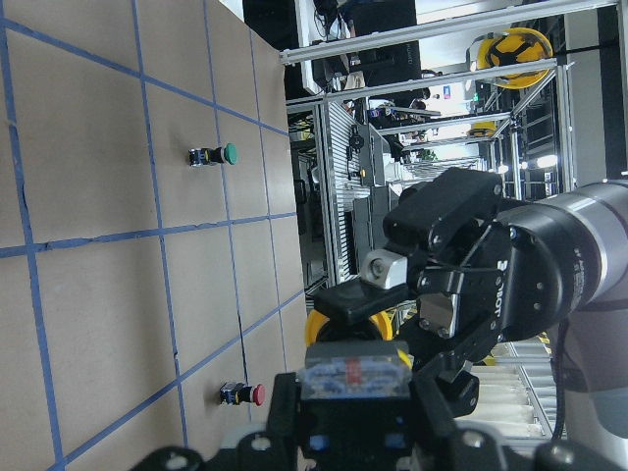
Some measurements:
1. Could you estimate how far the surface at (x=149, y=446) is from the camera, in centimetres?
65.3 centimetres
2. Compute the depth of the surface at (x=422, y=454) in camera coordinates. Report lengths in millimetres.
132 millimetres
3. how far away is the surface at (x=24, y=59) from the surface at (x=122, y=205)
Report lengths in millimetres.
211 millimetres
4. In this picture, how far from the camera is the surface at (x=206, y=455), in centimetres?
79.9 centimetres
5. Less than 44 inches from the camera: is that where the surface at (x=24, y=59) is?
Yes
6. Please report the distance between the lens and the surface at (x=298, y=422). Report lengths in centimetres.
13.6 centimetres
